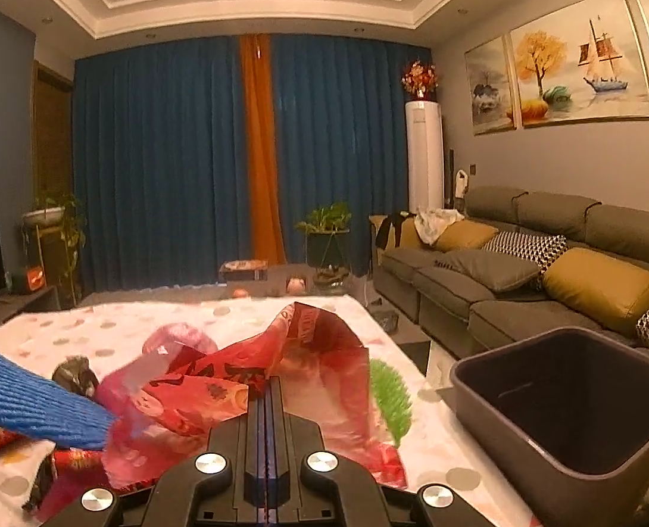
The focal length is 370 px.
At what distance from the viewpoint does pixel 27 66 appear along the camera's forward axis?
1867mm

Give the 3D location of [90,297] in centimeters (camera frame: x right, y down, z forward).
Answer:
(-218.5, 28.3, 295.9)

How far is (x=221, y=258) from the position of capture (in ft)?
11.033

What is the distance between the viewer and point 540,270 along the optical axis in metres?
1.720

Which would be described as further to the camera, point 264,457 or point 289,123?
point 289,123

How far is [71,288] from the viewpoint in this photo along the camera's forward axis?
2.109 meters

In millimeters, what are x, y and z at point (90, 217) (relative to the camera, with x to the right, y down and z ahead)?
(-2218, -499, 3023)

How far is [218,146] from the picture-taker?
3.208m

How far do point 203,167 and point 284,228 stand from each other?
95.1cm

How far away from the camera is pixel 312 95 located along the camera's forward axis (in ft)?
10.865

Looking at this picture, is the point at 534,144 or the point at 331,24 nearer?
the point at 534,144

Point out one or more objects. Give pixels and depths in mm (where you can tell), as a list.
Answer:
- red wrapper (300, 346): 134 mm
- blue foam net (26, 406)

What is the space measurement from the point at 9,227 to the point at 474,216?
3.472 metres

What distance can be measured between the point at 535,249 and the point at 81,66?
13.599ft

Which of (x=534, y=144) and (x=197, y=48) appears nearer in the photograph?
(x=534, y=144)

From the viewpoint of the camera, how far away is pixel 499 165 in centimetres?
276.8

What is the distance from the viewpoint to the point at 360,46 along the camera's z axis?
3.317 metres

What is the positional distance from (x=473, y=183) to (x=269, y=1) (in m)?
2.456
